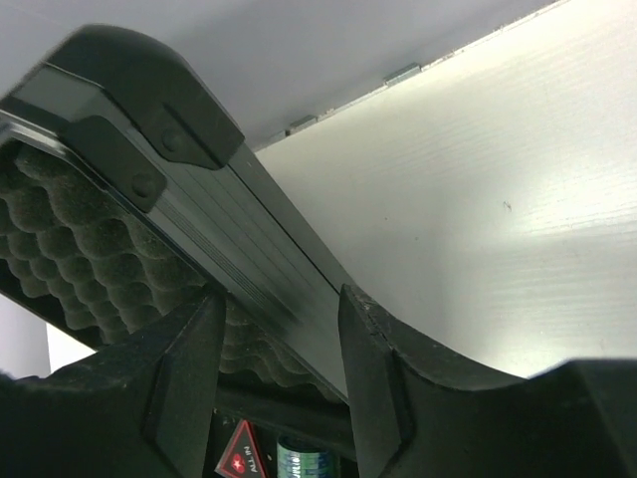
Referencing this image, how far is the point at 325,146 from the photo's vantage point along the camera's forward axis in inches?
12.06

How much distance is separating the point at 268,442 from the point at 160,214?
27.4 cm

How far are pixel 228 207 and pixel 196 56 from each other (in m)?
0.14

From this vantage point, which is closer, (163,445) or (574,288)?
(163,445)

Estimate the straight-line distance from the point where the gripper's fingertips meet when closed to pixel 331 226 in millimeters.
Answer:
158

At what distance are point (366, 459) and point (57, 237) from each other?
18.9 cm

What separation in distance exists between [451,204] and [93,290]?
22.8 cm

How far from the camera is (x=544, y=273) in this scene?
8.78 inches

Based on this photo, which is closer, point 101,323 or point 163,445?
point 163,445

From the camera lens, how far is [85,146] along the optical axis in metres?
0.09

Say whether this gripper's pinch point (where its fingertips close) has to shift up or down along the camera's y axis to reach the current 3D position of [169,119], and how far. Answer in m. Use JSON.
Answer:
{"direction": "up", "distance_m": 0.050}

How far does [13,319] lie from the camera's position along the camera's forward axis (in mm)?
640

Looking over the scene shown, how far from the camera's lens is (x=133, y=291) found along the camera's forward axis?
0.23 m

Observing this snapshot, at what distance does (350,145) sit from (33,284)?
26.9 centimetres

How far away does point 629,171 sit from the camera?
202 millimetres

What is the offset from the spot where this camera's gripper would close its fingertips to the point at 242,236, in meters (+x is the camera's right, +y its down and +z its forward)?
(-0.010, -0.019, -0.017)

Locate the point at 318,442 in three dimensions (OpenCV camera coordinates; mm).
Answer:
(-1, 115, 243)

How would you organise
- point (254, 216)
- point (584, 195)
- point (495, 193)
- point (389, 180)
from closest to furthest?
point (254, 216) < point (584, 195) < point (495, 193) < point (389, 180)

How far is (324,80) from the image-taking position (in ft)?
0.89

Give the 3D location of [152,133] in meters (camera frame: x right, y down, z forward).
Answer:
(-0.043, -0.027, 0.108)

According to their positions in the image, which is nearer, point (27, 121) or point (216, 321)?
point (27, 121)

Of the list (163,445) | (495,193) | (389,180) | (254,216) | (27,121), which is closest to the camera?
(163,445)

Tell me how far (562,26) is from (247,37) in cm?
15.6

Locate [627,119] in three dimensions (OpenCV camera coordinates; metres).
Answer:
(0.139, -0.054, 0.202)

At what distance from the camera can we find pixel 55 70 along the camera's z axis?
9.9 cm

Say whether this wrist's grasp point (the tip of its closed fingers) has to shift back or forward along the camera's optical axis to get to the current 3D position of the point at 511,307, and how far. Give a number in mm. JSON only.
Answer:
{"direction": "forward", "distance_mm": 84}

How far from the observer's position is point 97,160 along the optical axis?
96mm
